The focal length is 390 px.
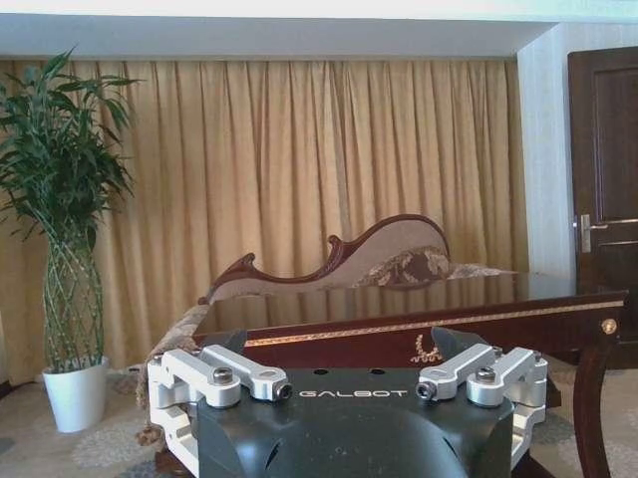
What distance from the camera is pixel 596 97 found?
2.44 meters

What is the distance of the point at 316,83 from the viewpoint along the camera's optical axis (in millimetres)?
3097

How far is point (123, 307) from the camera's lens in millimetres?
2899

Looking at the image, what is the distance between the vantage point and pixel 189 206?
297.9 cm

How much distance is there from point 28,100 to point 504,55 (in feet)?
10.69

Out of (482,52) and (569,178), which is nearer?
(569,178)

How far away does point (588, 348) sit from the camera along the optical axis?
1.11 m

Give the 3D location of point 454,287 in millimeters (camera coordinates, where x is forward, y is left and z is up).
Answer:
(1301, -443, -142)

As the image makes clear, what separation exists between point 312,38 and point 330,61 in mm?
548

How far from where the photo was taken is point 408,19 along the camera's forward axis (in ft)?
7.81

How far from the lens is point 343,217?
3144mm

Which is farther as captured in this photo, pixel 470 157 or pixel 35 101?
pixel 470 157

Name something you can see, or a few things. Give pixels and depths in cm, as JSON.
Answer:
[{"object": "tabletop", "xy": [398, 310], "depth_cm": 106.6}]

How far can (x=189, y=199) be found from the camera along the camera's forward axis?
9.771 ft

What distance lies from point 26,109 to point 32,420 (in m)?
1.81

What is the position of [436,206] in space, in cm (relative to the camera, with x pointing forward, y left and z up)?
(330.5, -97.3, 31.9)

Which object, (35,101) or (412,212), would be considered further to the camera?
(412,212)

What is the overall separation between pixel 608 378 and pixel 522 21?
2.29 m
